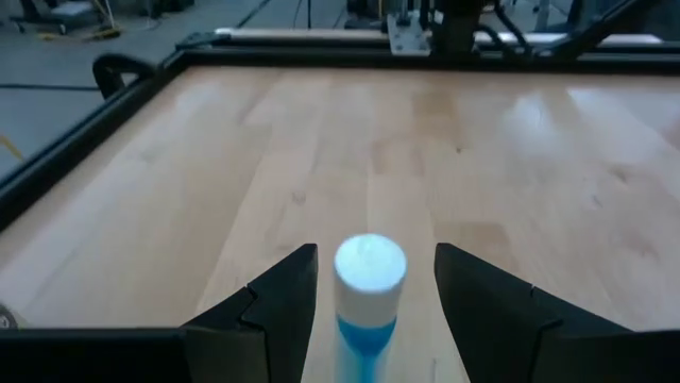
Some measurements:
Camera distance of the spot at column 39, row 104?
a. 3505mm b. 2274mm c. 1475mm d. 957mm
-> b
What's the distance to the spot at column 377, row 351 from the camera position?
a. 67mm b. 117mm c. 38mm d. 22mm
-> b
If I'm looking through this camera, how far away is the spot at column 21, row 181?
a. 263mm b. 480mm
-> a
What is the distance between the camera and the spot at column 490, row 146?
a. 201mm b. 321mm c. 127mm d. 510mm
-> b
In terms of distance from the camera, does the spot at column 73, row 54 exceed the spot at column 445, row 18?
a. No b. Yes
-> b
